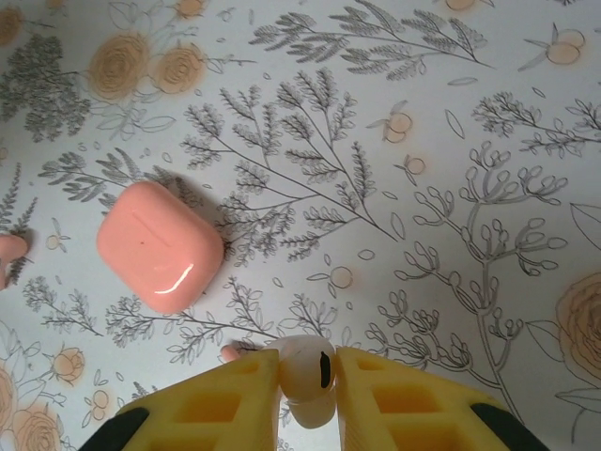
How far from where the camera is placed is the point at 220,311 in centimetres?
16.4

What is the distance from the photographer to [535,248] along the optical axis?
13.4 centimetres

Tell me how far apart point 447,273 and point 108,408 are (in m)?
0.166

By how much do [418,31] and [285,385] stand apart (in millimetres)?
153

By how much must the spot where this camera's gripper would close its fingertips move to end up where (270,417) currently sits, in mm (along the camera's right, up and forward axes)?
(-8, -3, -21)

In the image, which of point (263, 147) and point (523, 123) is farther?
point (263, 147)

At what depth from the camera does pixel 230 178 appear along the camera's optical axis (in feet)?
0.571

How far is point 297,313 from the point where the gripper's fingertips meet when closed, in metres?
0.061

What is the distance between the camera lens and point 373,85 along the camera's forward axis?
0.161m

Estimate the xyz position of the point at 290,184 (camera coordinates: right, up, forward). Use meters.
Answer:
(-0.006, 0.018, 0.165)

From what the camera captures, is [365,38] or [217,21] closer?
[365,38]

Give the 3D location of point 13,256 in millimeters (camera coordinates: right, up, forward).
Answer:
(-157, -17, 196)

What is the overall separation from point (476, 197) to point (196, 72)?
5.85 inches

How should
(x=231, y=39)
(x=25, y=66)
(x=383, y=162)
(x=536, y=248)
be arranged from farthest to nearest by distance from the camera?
(x=25, y=66) → (x=231, y=39) → (x=383, y=162) → (x=536, y=248)

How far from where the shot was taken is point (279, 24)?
7.10 inches

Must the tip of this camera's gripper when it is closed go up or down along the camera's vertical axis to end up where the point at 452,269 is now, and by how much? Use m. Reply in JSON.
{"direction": "up", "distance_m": 0.019}

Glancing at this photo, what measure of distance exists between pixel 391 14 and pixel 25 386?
0.258m

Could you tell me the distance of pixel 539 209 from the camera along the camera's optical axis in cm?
13.5

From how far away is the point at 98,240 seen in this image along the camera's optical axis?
0.548 ft

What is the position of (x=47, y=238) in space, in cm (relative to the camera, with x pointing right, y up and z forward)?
(-14.1, -0.7, 20.0)

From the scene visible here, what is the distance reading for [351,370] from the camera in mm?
76

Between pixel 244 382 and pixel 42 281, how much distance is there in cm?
17.9

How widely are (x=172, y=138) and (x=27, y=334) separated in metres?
0.130

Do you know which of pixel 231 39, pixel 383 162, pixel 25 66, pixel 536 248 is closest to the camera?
pixel 536 248

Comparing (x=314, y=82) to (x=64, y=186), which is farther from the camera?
(x=64, y=186)

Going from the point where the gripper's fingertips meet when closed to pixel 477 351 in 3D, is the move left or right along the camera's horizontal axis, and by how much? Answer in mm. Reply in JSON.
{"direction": "right", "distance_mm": 63}

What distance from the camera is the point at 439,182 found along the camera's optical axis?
14.7 cm
